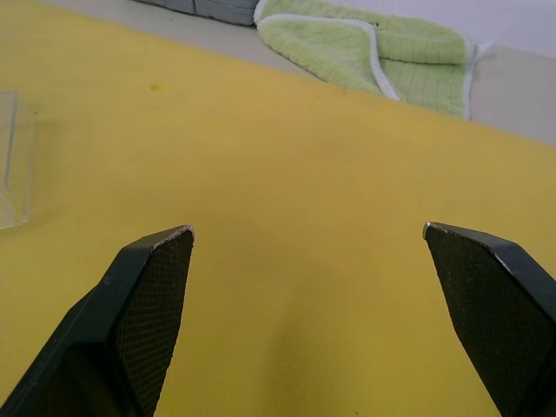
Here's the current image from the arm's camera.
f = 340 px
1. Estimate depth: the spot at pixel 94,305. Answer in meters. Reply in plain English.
The spot at pixel 94,305 is at a depth of 0.059 m.
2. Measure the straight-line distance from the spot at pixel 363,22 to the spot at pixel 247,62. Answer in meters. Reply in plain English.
The spot at pixel 247,62 lies at a distance from the spot at pixel 363,22 of about 0.175 m.
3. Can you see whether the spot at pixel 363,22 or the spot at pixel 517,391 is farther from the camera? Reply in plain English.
Of the spot at pixel 363,22 and the spot at pixel 517,391, the more distant from the viewpoint is the spot at pixel 363,22.
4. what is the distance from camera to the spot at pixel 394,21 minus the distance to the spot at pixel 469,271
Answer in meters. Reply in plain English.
Along the optical axis, the spot at pixel 394,21 lies beyond the spot at pixel 469,271 by 0.324 m.
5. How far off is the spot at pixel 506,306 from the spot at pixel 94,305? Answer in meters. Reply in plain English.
The segment joining the spot at pixel 94,305 and the spot at pixel 506,306 has a length of 0.078 m.
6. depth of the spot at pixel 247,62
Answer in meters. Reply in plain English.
In camera coordinates, the spot at pixel 247,62 has a depth of 0.309 m.
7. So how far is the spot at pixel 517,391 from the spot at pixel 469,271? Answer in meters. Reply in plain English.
Straight-line distance, the spot at pixel 517,391 to the spot at pixel 469,271: 0.025 m.
